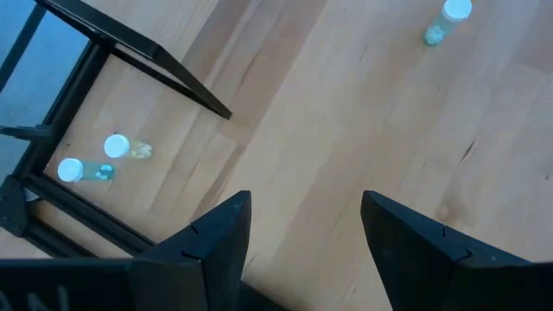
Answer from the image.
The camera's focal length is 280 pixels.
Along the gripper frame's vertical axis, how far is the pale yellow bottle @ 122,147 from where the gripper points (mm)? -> Shift 39 mm down.
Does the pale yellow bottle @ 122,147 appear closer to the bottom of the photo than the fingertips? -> No.
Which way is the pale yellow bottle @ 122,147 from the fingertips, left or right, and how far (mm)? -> About 185 mm left.
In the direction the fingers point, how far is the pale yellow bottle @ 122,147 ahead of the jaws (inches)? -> 7.8 in more.
